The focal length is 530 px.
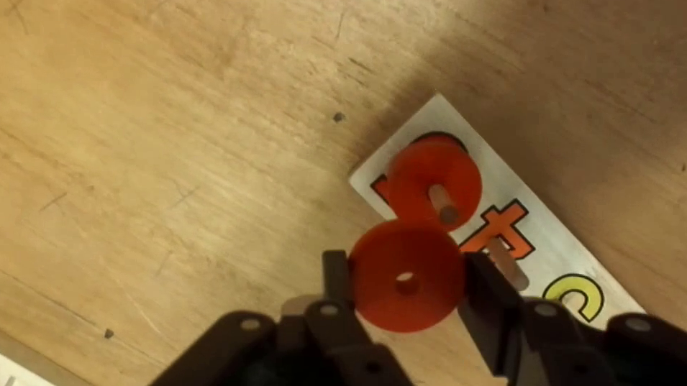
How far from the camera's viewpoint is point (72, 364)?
28.1 cm

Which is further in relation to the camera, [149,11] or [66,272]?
[66,272]

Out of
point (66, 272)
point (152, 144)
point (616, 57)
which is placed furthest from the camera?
point (66, 272)

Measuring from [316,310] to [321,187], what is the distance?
12.4 cm

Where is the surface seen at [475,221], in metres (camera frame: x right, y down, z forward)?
(0.059, 0.013, 0.243)

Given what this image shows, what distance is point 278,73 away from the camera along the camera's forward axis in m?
0.23

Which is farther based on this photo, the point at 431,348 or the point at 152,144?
the point at 431,348

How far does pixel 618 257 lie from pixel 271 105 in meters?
0.17

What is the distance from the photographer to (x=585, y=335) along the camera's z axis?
12.6 cm

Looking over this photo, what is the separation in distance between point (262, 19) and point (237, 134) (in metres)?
0.05

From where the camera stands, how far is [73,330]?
0.27m

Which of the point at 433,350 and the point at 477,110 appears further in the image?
the point at 433,350

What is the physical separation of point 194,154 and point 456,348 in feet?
0.53

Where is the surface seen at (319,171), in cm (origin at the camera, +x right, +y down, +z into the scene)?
(-1.1, -1.0, 24.2)

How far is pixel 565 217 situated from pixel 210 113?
6.54 inches

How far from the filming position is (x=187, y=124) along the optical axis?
0.24 metres

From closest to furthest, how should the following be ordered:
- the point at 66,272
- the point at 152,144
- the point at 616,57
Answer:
the point at 616,57, the point at 152,144, the point at 66,272

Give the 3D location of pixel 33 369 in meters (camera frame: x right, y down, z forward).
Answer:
(-0.167, 0.095, 0.272)

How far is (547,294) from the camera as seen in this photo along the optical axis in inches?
9.93

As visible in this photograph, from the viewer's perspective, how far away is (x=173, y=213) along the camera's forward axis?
252 mm

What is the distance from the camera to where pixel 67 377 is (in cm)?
27.9

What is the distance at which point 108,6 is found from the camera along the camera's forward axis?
0.23 metres

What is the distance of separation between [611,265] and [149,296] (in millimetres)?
224
